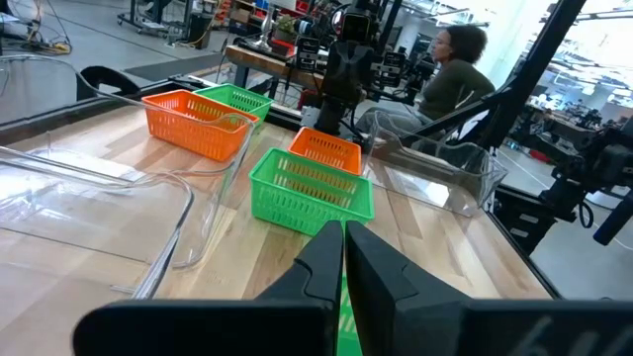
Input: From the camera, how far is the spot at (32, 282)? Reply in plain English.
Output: Seen from the camera, the spot at (32, 282) lies at a depth of 24.7 cm.
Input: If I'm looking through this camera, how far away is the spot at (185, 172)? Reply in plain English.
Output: Seen from the camera, the spot at (185, 172) lies at a depth of 44.7 cm.
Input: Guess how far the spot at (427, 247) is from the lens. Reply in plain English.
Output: The z-distance from the camera to the spot at (427, 247) is 47.9 cm.
